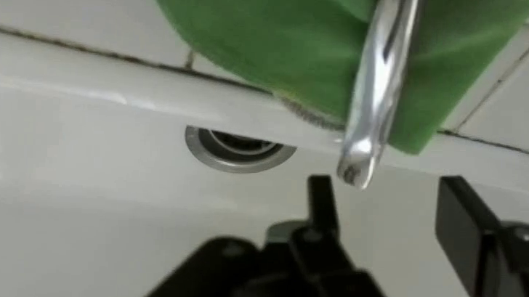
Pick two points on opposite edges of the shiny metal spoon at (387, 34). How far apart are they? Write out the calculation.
Real size ~ 1.3 cm
Endpoints: (369, 30), (411, 41)
Size in the image = sqrt((411 - 369)**2 + (41 - 30)**2) = 43 px
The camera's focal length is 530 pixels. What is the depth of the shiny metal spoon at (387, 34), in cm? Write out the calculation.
Depth = focal length * real size / size in the image = 530 * 1.3 / 43 = 16.0 cm
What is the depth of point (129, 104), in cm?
20.1
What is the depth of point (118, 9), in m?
0.169
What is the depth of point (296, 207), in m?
0.602
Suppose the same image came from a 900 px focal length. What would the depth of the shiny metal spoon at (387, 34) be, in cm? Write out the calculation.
Depth = focal length * real size / size in the image = 900 * 1.3 / 43 = 27.2 cm
